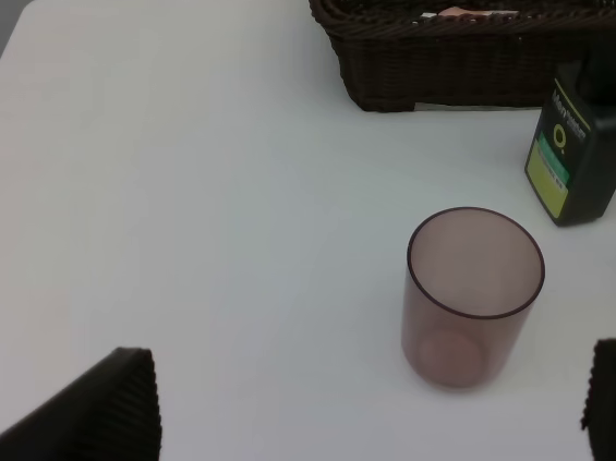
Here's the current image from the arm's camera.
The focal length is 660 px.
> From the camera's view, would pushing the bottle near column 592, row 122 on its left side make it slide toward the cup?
no
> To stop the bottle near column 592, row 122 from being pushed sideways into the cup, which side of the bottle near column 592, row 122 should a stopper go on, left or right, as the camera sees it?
left
